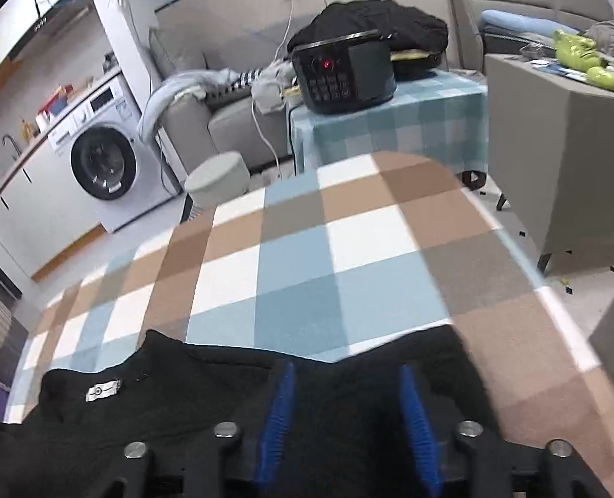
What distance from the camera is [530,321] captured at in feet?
0.520

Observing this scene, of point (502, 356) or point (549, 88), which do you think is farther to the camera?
point (549, 88)

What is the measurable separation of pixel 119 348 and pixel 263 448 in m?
0.279

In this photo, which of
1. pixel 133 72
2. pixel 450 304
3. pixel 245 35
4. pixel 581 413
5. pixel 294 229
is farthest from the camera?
pixel 245 35

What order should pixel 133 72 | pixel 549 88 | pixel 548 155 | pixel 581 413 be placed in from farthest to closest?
pixel 133 72, pixel 548 155, pixel 549 88, pixel 581 413

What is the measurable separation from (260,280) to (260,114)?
1.324 m

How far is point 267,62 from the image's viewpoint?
176.3 cm

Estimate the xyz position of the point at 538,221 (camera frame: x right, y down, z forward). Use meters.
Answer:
(0.525, -0.084, 0.574)

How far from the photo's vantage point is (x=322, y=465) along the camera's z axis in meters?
0.130

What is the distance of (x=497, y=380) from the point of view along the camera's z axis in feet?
0.462

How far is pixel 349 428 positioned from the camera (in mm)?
143

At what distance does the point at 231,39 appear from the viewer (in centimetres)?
171.1

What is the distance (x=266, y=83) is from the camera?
129.0 centimetres

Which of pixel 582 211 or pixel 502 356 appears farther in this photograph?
pixel 582 211

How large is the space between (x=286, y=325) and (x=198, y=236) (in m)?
0.200

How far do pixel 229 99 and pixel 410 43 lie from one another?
0.940 m

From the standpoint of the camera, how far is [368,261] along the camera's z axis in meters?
0.244

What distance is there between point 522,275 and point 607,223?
24.35 inches

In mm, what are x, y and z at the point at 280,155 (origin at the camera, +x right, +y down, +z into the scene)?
(-138, -473, 1514)

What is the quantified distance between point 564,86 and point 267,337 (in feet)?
1.999

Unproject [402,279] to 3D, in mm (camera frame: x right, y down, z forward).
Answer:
(69, 21, 219)

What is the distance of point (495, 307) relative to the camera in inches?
6.92

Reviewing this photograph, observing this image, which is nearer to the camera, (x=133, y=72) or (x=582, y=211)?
(x=582, y=211)
